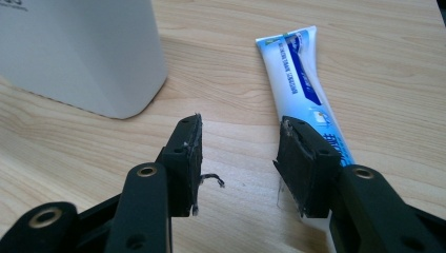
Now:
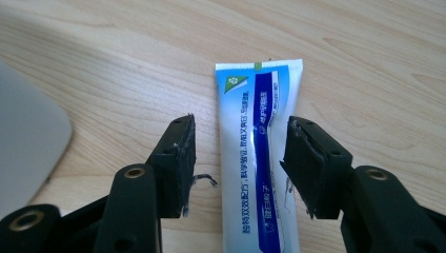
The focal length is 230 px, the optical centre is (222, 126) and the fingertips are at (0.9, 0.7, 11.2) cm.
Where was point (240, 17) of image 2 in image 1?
[267, 18]
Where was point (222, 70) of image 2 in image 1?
[261, 40]
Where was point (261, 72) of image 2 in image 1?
[288, 35]
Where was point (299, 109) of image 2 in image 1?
[319, 59]
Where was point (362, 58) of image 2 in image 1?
[360, 32]
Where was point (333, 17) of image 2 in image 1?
[333, 13]
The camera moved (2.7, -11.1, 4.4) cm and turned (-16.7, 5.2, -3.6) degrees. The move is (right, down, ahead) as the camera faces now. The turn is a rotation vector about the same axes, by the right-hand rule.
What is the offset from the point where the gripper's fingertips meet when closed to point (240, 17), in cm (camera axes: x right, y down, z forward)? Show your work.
Same point in image 1: (267, 18)
Lens distortion: small
Without the rotation = (267, 18) rotated by (16.7, -5.2, 3.6) degrees = (263, -74)
Parallax in y = -74 − 17 = -91 px
Pixels from centre = -74 − 126 = -200 px
Depth = (focal length × move down − pixels from centre × move ahead) ÷ parallax = (230 × (-11.1) − (-200) × 4.4) ÷ (-91) = (-2553 − (-880)) ÷ (-91) = -1673 ÷ (-91) = 18.4 cm
Right of the camera = (x − centre x) × depth ÷ focal length = (240 − 222) × 18.4 ÷ 230 = 1.4 cm
Down from the camera = (y − centre y) × depth ÷ focal length = (17 − 126) × 18.4 ÷ 230 = -8.7 cm
From the fingertips = (right, down, depth) − fingertips = (1.4, -8.7, 18.4) − (0.9, 0.7, 11.2) = (0.5, -9.4, 7.2) cm
If I closed now, would that point be between the fingertips? no
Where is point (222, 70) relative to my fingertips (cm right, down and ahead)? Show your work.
Same point in image 1: (261, 40)
Lens distortion: small
Without the rotation = (261, 40) rotated by (16.7, -5.2, 3.6) degrees = (253, -44)
Parallax in y = -44 − 70 = -114 px
Pixels from centre = -44 − 126 = -170 px
Depth = (focal length × move down − pixels from centre × move ahead) ÷ parallax = (230 × (-11.1) − (-170) × 4.4) ÷ (-114) = (-2553 − (-748)) ÷ (-114) = -1805 ÷ (-114) = 15.8 cm
Right of the camera = (x − centre x) × depth ÷ focal length = (222 − 222) × 15.8 ÷ 230 = 0.0 cm
Down from the camera = (y − centre y) × depth ÷ focal length = (70 − 126) × 15.8 ÷ 230 = -3.8 cm
From the fingertips = (right, down, depth) − fingertips = (0.0, -3.8, 15.8) − (0.9, 0.7, 11.2) = (-0.9, -4.5, 4.6) cm
If I closed now, would that point be between the fingertips? no
